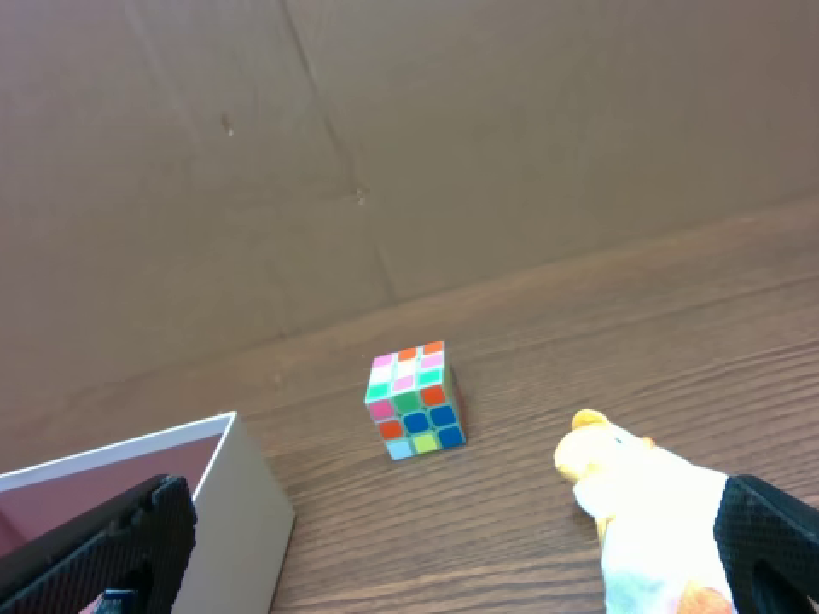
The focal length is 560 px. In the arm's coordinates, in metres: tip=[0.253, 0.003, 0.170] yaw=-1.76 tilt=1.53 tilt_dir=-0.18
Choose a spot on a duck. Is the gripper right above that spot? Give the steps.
Duck: pixel (649, 512)
Spot straight below the gripper: below the image
Offset right in the image ≈ 0.050 m
Offset up in the image ≈ 0.101 m
Image right, in the arm's axes = (cos(yaw), sin(yaw)) = (cos(-1.76), sin(-1.76)) = (-0.188, -0.982)
Image up, in the arm's axes = (-sin(yaw), cos(yaw)) = (0.982, -0.188)
Move = offset right × image right + offset up × image up = 0.050 × (-0.188, -0.982) + 0.101 × (0.982, -0.188) = (0.090, -0.068) m
New position = tip + move = (0.253, 0.003) + (0.090, -0.068) = (0.343, -0.065) m
Length of the move = √(0.090² + (-0.068)²) = 0.113 m
Lined up (within 0.02 m)? 0.113 ≥ 0.02, so no
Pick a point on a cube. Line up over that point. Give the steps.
Cube: pixel (413, 401)
Spot straight below the gripper: below the image
Offset right in the image ≈ -0.068 m
Offset up in the image ≈ 0.237 m
Image right, in the arm's axes = (cos(yaw), sin(yaw)) = (cos(-1.76), sin(-1.76)) = (-0.188, -0.982)
Image up, in the arm's axes = (-sin(yaw), cos(yaw)) = (0.982, -0.188)
Move = offset right × image right + offset up × image up = -0.068 × (-0.188, -0.982) + 0.237 × (0.982, -0.188) = (0.246, 0.022) m
New position = tip + move = (0.253, 0.003) + (0.246, 0.022) = (0.499, 0.025) m
Length of the move = √(0.246² + 0.022²) = 0.247 m
Lined up before moving (within 0.02 m)? 0.247 ≥ 0.02, so no
